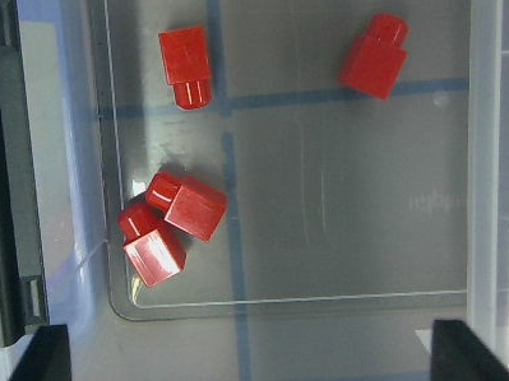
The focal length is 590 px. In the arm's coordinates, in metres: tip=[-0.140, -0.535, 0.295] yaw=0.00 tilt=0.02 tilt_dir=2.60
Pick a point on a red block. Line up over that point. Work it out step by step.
Red block: pixel (190, 203)
Spot straight below the gripper: (227, 158)
Offset right in the image ≈ -0.028 m
Offset up in the image ≈ -0.026 m
Image right, in the arm's axes = (cos(yaw), sin(yaw)) = (cos(0.00), sin(0.00)) = (1.000, 0.000)
Image up, in the arm's axes = (-sin(yaw), cos(yaw)) = (0.000, 1.000)
Move = offset right × image right + offset up × image up = -0.028 × (1.000, 0.000) + (-0.026) × (0.000, 1.000) = (-0.028, -0.026) m
Goal = tip + move = (-0.140, -0.535) + (-0.028, -0.026) = (-0.168, -0.561) m
Length of the move = √((-0.028)² + (-0.026)²) = 0.038 m
Lined up before moving (within 0.02 m)? 0.038 ≥ 0.02, so no
